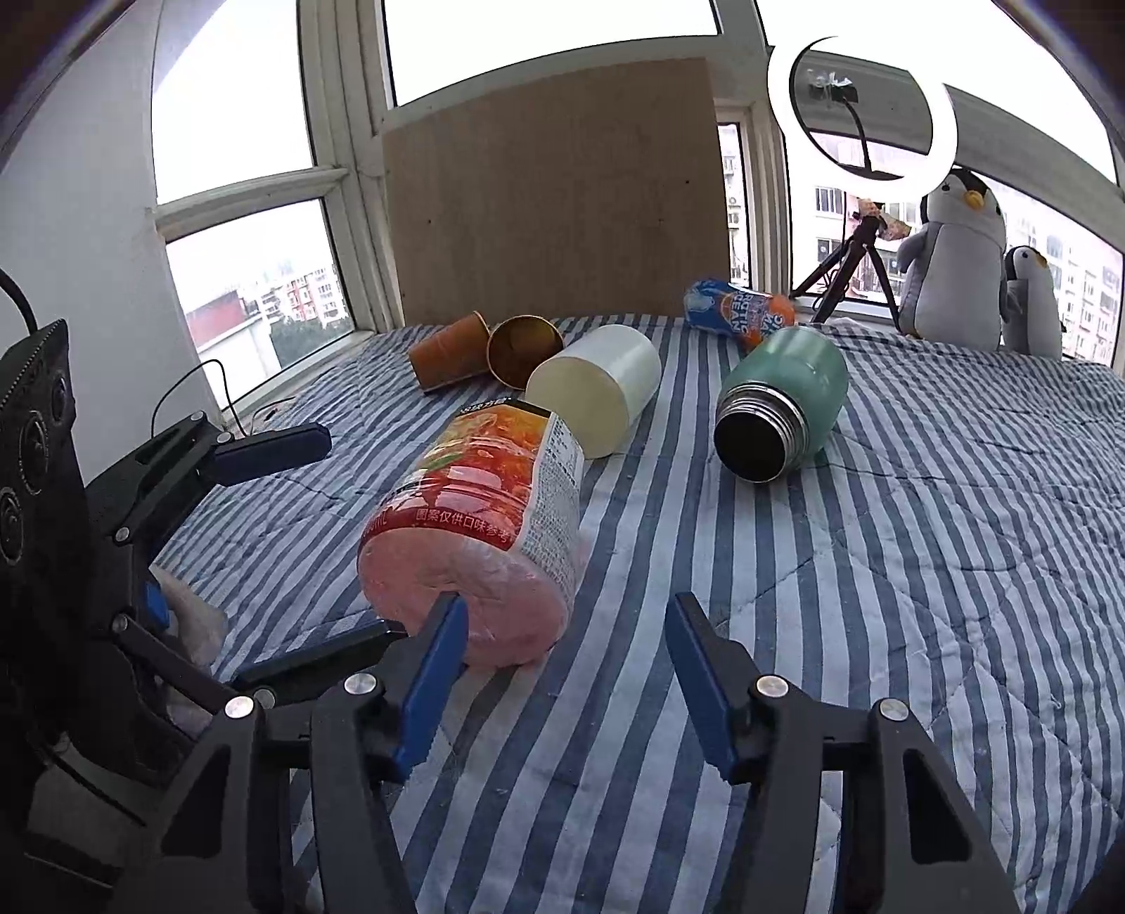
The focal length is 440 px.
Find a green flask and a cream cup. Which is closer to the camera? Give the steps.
Green flask: pixel (781, 401), depth ≈ 21.2 cm
Cream cup: pixel (595, 398), depth ≈ 26.8 cm
Depths: 21.2 < 26.8
Closer: green flask
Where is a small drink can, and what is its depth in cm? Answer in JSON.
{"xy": [739, 313], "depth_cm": 40.7}
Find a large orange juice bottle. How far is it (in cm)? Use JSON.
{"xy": [479, 535], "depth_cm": 13.0}
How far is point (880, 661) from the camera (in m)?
0.136
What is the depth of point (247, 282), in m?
0.542
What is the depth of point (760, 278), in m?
0.562
